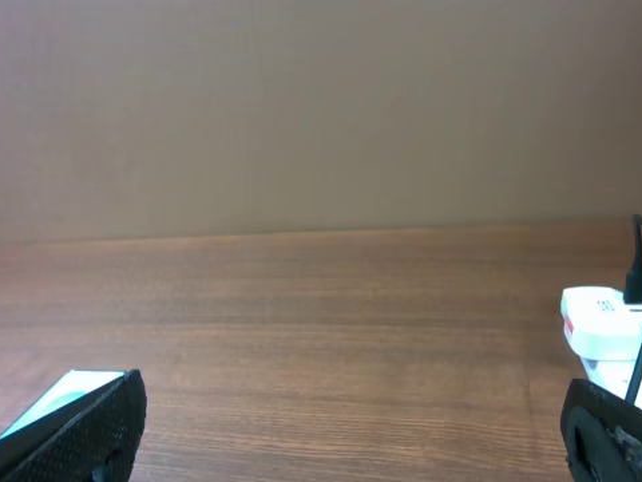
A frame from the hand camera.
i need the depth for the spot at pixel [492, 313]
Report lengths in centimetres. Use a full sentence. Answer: The spot at pixel [492, 313] lies at roughly 41 cm from the camera.
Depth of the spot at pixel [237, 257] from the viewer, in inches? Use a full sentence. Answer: The estimated depth of the spot at pixel [237, 257] from the camera is 24 in.
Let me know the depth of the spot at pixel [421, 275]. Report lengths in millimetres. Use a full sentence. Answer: The distance from the camera to the spot at pixel [421, 275] is 498 mm.
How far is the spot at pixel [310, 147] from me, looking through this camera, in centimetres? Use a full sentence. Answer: From the lens, the spot at pixel [310, 147] is about 60 cm away.
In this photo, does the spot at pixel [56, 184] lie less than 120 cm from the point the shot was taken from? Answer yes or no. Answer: yes
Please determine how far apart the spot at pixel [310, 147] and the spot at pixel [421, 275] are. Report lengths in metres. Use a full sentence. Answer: The 3D distance between the spot at pixel [310, 147] and the spot at pixel [421, 275] comes to 0.24 m.
